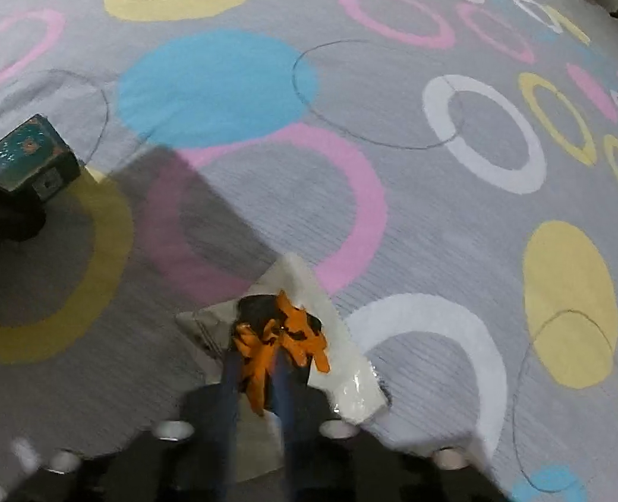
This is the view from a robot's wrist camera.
pixel column 30, row 299 vs pixel column 505, row 82 closest:
Pixel column 30, row 299
estimated depth of pixel column 267, row 132:
17.4 centimeters
pixel column 295, row 289 vs pixel column 239, row 113 farther:
Pixel column 239, row 113
range to pixel column 334, row 239:
16.0 centimeters
pixel column 530, row 493 range from camera:
13.2 centimeters
spatial distance pixel column 239, row 113 to pixel column 30, row 299:
13.4 centimeters
